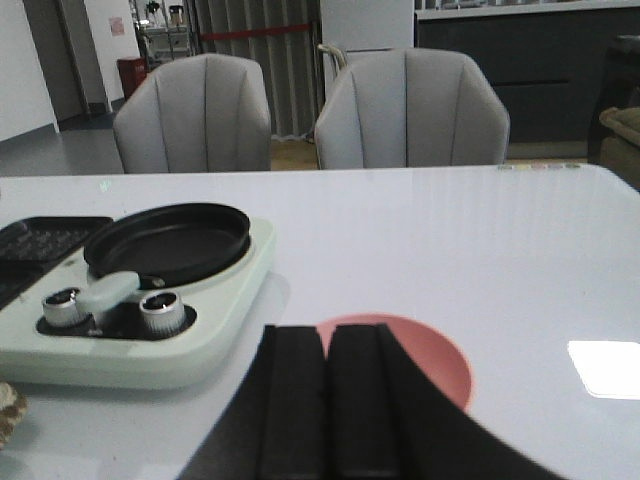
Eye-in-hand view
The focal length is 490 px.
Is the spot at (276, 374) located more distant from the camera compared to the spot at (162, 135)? no
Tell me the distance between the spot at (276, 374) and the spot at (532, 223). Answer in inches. approx. 26.1 in
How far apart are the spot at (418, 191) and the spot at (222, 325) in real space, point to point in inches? approx. 20.1 in
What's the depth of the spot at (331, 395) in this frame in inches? approx. 3.6 in
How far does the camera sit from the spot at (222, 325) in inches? approx. 15.6 in
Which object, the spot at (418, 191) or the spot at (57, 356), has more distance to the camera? the spot at (418, 191)
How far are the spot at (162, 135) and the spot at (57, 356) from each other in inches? approx. 48.5 in
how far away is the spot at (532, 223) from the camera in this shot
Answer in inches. approx. 26.8 in
